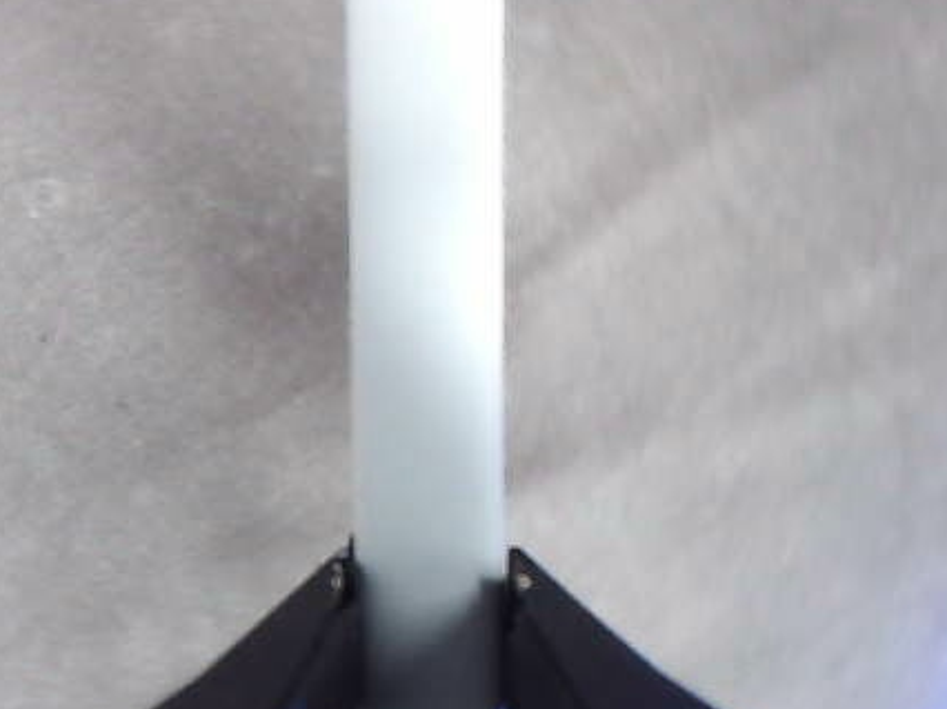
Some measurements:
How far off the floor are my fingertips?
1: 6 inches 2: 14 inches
1

